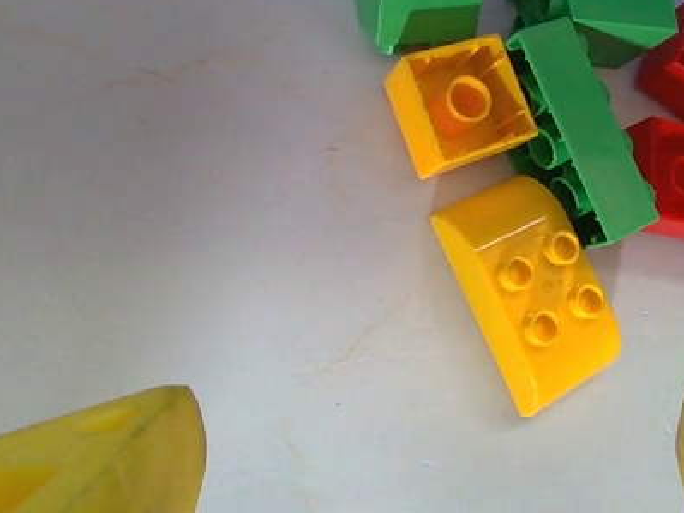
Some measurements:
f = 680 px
**Question:** Would a small pan to the right move the orange hollow brick located at [456, 96] closer to the edge of the picture?
**Answer:** no

**Question:** Someone told to hand over the right one of the long green brick located at [578, 153] and the orange hollow brick located at [456, 96], as seen in this photo, gives the long green brick located at [578, 153]. Was that wrong?
**Answer:** no

**Question:** If the long green brick located at [578, 153] were pushed sideways toward the image's nearest edge, would it go left or right?
**Answer:** right

